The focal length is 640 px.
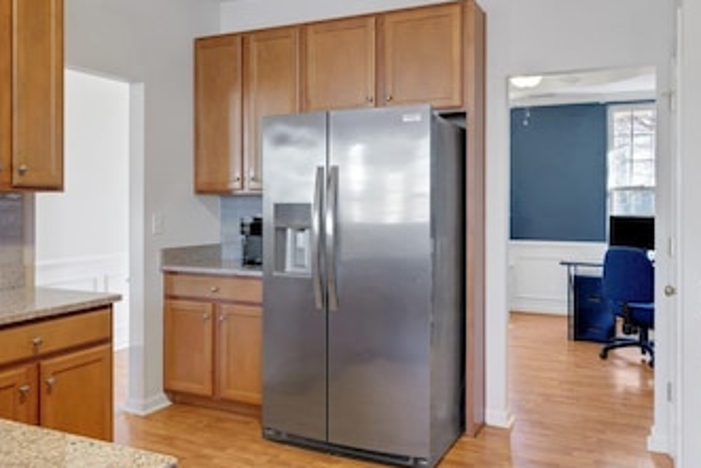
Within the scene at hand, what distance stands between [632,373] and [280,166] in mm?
3234

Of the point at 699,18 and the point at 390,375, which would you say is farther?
the point at 390,375

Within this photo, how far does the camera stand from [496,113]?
3673 mm

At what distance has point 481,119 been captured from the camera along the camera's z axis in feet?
12.0

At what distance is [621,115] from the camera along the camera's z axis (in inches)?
279

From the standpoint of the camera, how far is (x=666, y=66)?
3327mm

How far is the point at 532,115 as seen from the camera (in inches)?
295

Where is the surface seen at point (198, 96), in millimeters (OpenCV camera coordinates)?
(-1044, -941, 4254)

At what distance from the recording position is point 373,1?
4.05 metres

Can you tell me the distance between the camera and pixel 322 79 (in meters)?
3.80

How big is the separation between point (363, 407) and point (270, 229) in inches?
41.1

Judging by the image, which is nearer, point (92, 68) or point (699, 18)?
point (699, 18)

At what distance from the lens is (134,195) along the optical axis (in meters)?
3.93

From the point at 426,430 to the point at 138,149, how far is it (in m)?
2.36

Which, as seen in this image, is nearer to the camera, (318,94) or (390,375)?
(390,375)

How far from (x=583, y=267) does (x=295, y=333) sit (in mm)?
3921

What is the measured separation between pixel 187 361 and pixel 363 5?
2527 millimetres

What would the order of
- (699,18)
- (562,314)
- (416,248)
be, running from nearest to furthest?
(699,18), (416,248), (562,314)

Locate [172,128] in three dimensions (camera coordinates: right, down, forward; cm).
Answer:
(-117, -70, 410)

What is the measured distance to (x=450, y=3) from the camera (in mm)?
3450

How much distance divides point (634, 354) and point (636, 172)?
234 centimetres

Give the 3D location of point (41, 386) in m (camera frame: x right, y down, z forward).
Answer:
(-1.21, 0.59, 2.45)

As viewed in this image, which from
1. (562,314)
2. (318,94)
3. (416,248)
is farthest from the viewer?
(562,314)
